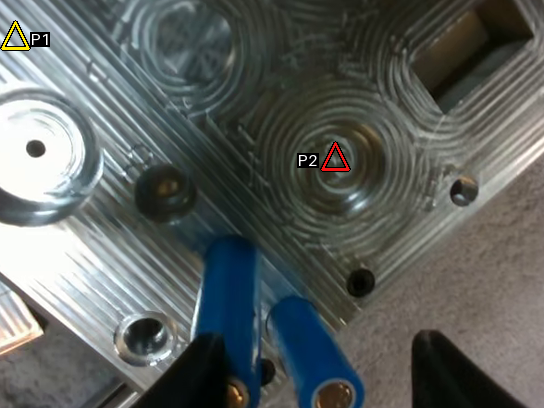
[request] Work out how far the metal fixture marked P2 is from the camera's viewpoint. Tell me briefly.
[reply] Estimated at 7.0 inches.
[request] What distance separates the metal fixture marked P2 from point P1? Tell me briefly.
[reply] Roughly 3.8 inches.
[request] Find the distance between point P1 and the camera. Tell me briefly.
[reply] Close to 6.0 inches.
